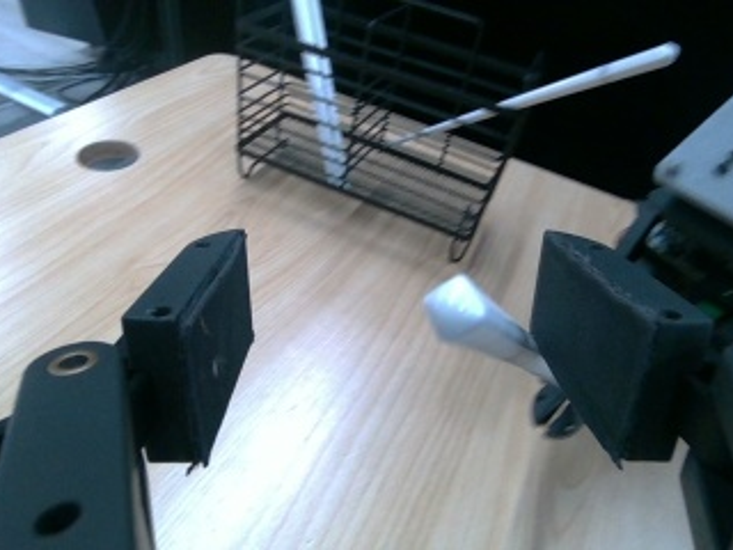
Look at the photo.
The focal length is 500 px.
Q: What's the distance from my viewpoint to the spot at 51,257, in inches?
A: About 12.9 in.
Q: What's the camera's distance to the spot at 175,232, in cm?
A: It's 36.3 cm away.
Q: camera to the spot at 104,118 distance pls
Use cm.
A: Maybe 46.3 cm.
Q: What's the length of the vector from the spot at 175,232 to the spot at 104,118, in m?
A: 0.188 m
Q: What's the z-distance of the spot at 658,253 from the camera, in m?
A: The spot at 658,253 sits about 0.225 m away.
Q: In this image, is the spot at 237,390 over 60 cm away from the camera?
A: No.
